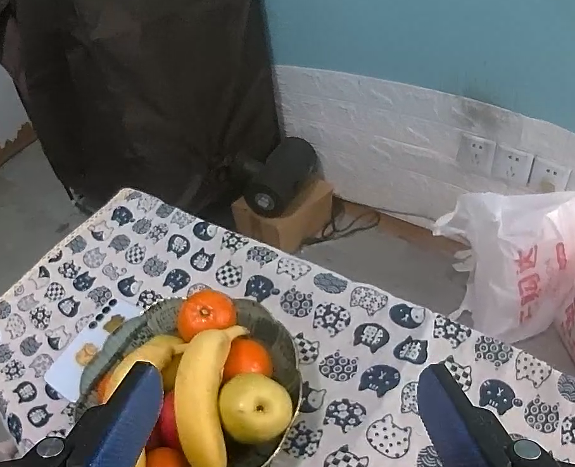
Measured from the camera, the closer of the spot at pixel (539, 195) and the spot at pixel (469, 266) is the spot at pixel (539, 195).
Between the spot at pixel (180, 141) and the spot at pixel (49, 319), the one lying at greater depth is the spot at pixel (180, 141).
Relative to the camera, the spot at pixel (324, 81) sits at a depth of 91.6 cm.
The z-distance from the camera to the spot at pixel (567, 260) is 64.5 cm.
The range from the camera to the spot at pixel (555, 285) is 66.4 cm.
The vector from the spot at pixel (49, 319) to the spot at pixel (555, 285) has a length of 92.1 cm.
